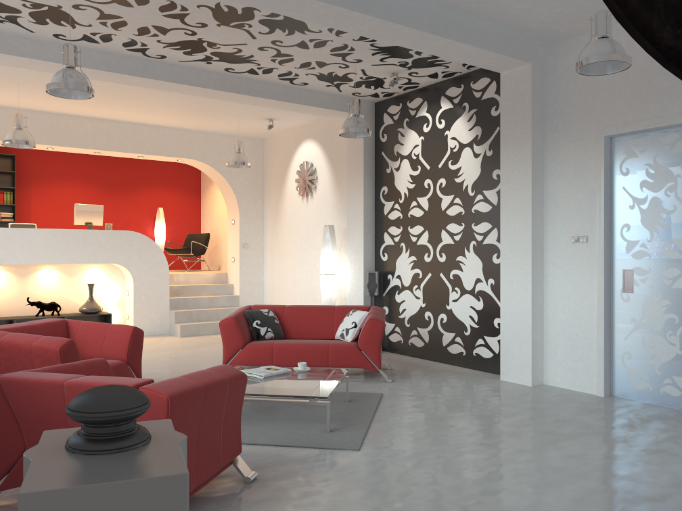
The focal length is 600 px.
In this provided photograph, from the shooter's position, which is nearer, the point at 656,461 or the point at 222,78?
the point at 656,461

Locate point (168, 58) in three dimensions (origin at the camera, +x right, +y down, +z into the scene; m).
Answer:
(-1.90, -2.16, 6.57)

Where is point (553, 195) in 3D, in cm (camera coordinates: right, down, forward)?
(217, -61, 615)

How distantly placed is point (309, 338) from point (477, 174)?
2722 mm

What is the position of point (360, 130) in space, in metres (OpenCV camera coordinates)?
(0.21, -1.39, 6.62)

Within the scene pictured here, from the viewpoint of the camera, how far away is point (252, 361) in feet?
21.0

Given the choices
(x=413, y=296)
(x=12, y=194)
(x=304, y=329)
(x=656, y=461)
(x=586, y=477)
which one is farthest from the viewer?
(x=12, y=194)

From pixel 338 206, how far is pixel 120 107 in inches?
139

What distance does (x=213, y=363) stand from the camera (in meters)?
7.38

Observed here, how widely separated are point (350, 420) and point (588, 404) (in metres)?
2.23

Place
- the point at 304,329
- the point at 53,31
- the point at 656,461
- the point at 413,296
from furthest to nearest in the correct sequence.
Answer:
the point at 413,296 > the point at 304,329 > the point at 53,31 > the point at 656,461

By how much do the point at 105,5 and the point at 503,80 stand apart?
13.1 feet

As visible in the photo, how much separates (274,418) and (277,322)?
2121mm

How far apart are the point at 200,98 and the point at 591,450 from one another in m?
6.53

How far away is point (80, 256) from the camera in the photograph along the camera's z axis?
30.6 feet

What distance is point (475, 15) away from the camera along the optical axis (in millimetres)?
5384

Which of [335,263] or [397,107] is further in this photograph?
[335,263]

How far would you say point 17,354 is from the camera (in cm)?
473

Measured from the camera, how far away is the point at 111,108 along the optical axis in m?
8.83

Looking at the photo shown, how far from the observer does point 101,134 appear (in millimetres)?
9510

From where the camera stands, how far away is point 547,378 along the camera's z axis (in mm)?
6201

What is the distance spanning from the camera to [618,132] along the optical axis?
556 cm

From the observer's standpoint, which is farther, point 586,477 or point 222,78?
point 222,78
